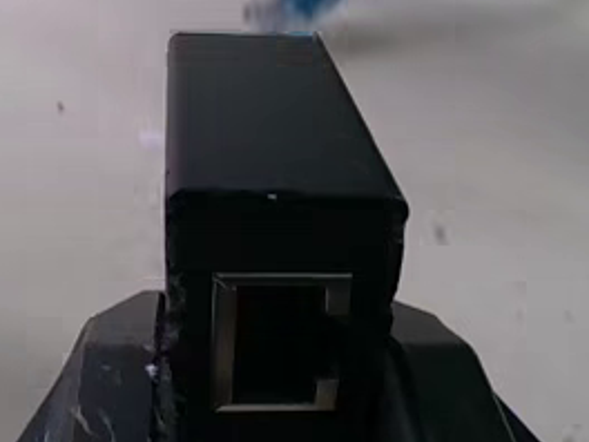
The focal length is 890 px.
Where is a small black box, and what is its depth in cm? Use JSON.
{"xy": [286, 210], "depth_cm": 7.3}
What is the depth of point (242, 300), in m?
0.076
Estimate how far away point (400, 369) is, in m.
0.077
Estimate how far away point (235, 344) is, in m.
0.077
